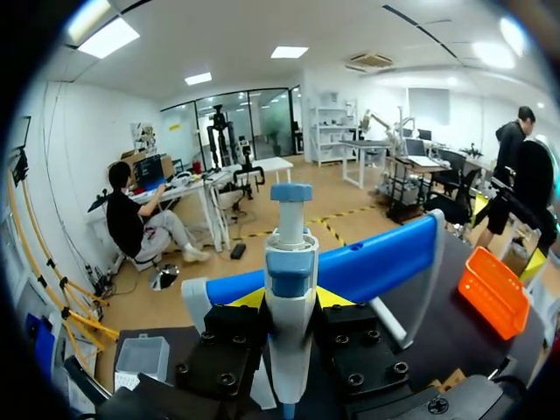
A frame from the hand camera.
1. How far off is point (346,239) from whoever took this picture (feet)?
6.0
2. How far back is point (346,90) relative to the pipette at (289,263), as seen by the camera (feet)?
12.4
3. distance from point (335,196) to the pipette at (289,263) (feet)?
9.1
4. Compare the depth of point (269,178) and point (369,158). Which is farther?
point (369,158)
